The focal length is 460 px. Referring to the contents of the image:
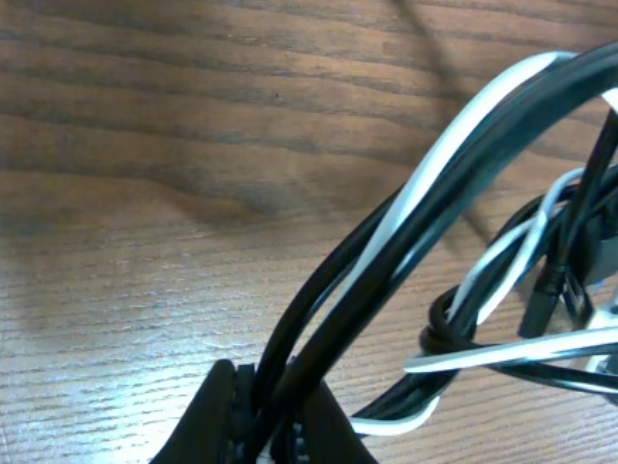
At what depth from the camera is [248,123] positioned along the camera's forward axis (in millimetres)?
158

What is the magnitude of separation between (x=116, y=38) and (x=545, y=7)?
0.180m

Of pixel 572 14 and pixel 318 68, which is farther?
pixel 572 14

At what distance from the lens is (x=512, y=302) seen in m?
0.207

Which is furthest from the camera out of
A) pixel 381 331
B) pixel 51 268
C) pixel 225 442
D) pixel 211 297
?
pixel 381 331

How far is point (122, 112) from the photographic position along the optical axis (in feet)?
0.465

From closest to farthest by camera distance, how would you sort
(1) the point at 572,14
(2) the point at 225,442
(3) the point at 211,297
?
(2) the point at 225,442 < (3) the point at 211,297 < (1) the point at 572,14

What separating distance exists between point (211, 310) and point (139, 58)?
8.7 cm

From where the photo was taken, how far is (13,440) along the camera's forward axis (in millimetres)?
134

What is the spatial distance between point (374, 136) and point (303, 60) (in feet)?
0.128

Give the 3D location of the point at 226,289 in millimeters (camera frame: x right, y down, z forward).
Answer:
(-29, 20, 158)

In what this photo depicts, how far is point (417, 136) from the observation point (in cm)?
18.5

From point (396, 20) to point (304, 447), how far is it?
0.533 ft

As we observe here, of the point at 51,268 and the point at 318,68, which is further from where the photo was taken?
the point at 318,68

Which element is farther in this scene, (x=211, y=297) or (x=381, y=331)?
(x=381, y=331)

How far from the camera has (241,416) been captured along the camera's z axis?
0.080m

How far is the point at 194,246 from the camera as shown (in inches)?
6.02

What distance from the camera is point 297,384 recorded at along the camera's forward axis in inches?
3.01

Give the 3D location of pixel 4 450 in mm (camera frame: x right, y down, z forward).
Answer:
(-94, 67, 133)

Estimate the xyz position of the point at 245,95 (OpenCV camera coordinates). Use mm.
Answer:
(-22, -47, 157)

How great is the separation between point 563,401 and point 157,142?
0.211m

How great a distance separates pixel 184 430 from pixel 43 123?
4.43 inches

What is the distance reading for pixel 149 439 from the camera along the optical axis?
15.0 centimetres
